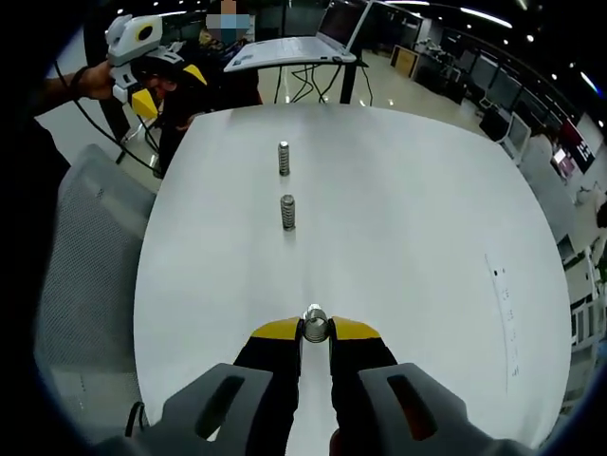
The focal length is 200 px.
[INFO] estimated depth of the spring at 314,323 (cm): 11.6
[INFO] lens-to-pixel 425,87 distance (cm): 302.9
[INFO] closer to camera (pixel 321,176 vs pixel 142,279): pixel 142,279
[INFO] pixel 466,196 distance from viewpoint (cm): 32.4
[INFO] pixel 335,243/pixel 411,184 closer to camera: pixel 335,243
